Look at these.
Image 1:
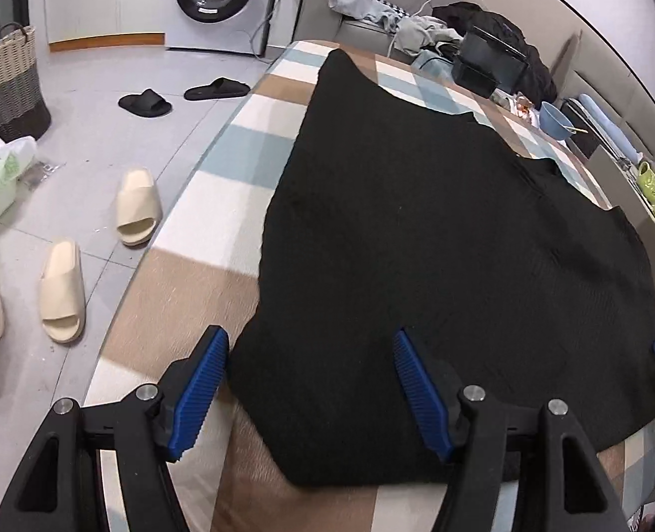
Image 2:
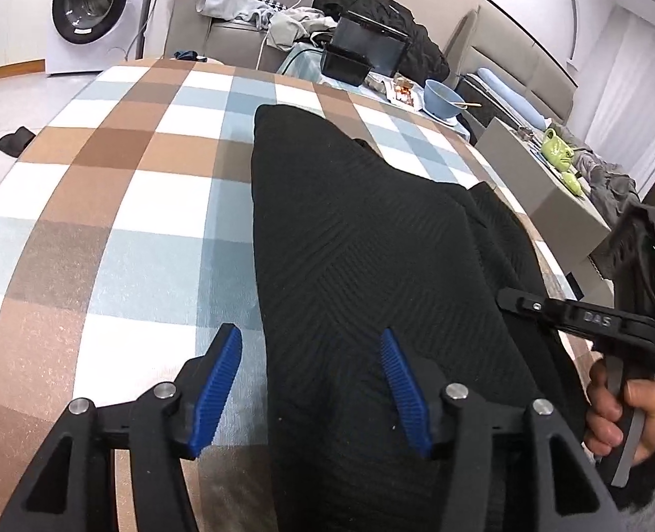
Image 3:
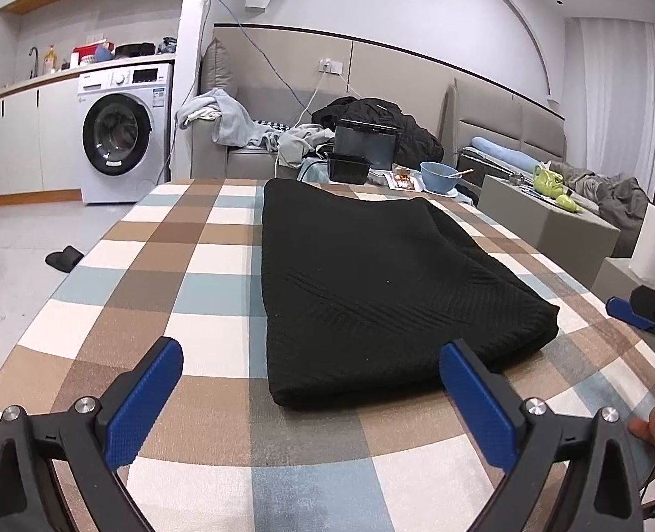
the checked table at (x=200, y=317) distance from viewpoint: 234 mm
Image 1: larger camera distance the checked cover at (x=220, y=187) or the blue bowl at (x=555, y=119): the blue bowl
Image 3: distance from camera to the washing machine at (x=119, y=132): 1400 mm
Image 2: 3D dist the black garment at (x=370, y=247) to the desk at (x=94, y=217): 194 mm
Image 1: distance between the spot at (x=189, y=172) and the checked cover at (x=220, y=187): 782 mm
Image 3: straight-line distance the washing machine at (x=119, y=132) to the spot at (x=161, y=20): 1099 mm
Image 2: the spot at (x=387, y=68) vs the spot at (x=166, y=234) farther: the spot at (x=387, y=68)
